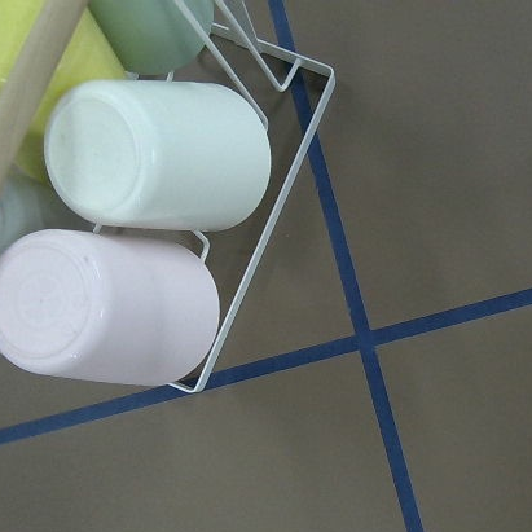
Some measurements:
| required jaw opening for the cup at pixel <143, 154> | 2.5 inches |
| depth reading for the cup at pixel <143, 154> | 9.5 inches |
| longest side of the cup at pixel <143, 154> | 4.0 inches |
